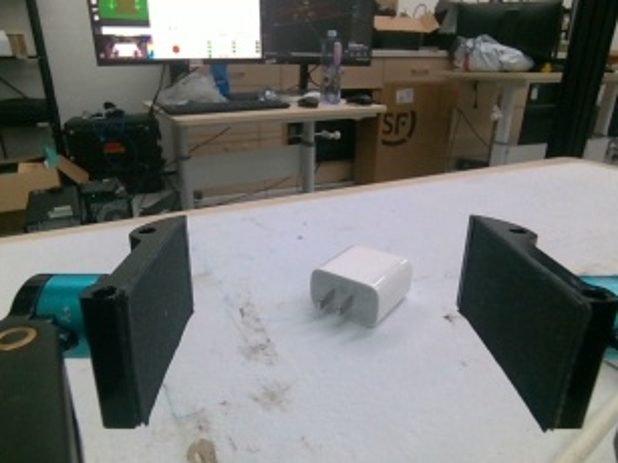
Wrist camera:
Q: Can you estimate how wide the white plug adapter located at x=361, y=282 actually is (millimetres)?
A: Best guess: 61 millimetres.
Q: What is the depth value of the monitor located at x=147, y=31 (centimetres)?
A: Close to 151.6 centimetres.
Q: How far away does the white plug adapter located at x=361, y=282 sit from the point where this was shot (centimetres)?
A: I'd estimate 25.6 centimetres.
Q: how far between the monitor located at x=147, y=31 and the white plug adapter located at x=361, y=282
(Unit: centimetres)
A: Estimated: 156.3 centimetres.
